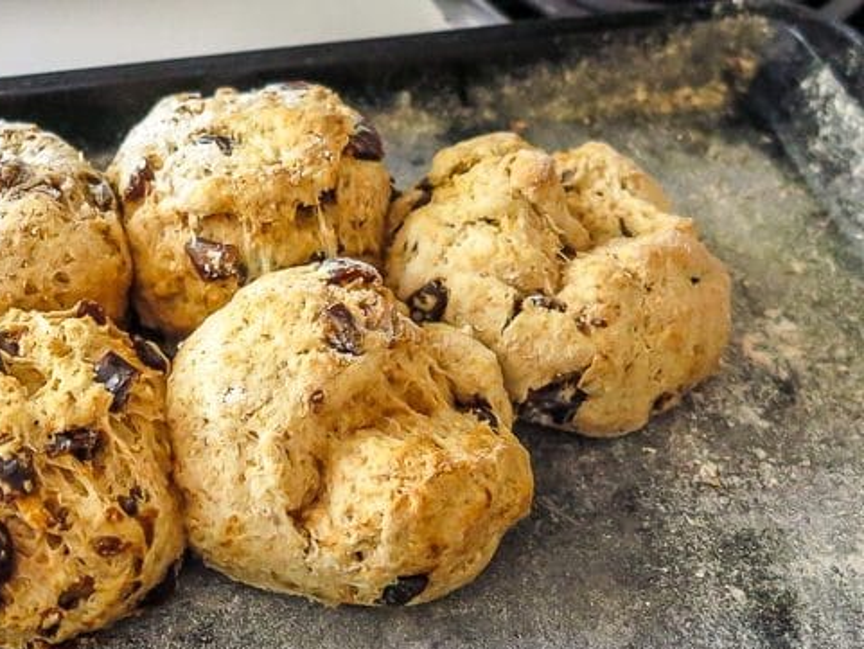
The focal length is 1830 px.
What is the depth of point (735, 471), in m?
0.49
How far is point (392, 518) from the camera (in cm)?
42.9
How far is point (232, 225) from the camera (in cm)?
47.1
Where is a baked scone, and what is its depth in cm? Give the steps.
Location: (343, 443)
Edge pixels: (182, 346), (498, 540)
Size in pixels = sqrt((498 - 182)^2 + (540 - 346)^2) = 371 px
True size ≈ 9.0 cm
Distance from the camera = focal length * true size / size in pixels = 1830 * 9.0 / 371 = 44.4 cm
